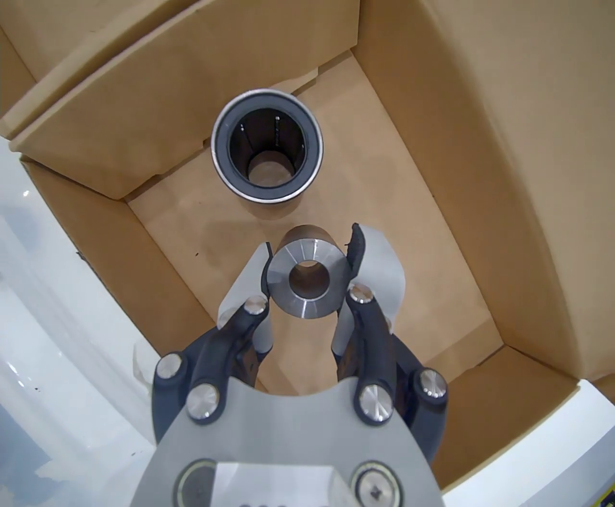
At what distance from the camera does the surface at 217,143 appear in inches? 4.0 in
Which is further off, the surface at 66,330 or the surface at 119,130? The surface at 66,330
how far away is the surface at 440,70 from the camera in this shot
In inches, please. 4.3 in
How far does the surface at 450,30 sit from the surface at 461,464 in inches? 10.3 in
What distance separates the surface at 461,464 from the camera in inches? 5.7 in
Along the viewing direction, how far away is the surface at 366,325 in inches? 3.0 in
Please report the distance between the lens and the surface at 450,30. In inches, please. 3.8 in
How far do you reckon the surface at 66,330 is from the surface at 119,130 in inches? 6.7 in
